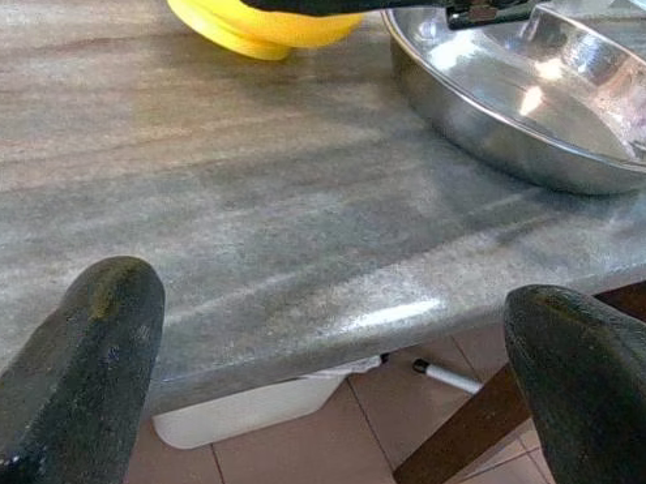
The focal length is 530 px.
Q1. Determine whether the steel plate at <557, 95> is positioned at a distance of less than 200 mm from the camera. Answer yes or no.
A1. No

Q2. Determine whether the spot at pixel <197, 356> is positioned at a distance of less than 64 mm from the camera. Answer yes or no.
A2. No

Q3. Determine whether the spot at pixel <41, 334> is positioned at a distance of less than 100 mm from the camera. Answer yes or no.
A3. Yes

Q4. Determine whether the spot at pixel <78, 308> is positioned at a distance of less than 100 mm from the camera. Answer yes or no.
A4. Yes

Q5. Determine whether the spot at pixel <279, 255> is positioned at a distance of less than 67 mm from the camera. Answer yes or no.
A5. No

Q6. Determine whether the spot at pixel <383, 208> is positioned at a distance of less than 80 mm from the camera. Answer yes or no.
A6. No

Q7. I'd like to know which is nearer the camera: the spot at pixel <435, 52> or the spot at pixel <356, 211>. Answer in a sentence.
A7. The spot at pixel <356, 211> is nearer.

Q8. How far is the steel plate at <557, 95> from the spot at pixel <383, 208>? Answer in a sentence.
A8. I get 148 mm.

